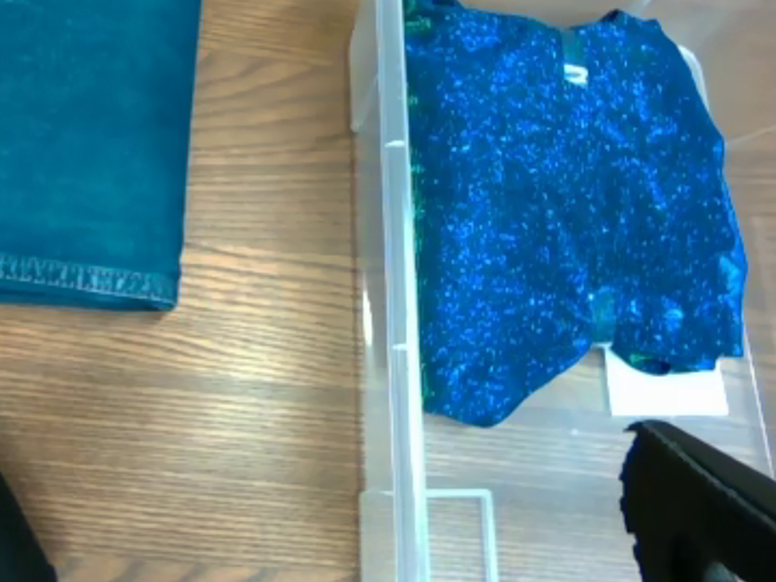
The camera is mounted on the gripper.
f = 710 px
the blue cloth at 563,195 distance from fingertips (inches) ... 12.6
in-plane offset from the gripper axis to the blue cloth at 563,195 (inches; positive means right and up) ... (5.9, -3.7)
